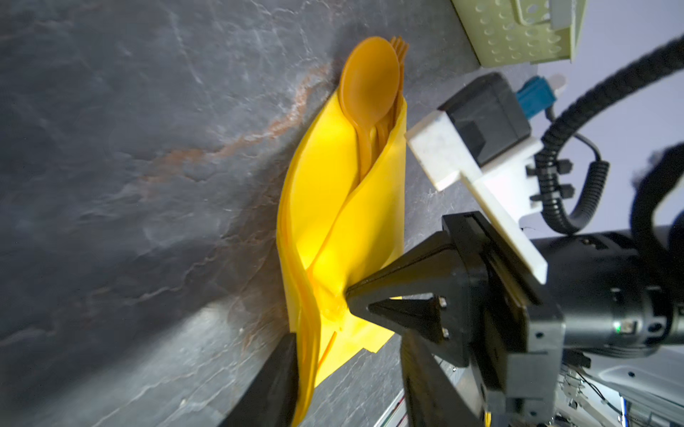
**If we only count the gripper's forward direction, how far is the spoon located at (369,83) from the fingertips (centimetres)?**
about 10.1 cm

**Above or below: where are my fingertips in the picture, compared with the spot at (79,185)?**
below

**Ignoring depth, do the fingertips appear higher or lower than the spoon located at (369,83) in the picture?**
lower

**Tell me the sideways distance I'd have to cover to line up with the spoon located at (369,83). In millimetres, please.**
right by 16 mm

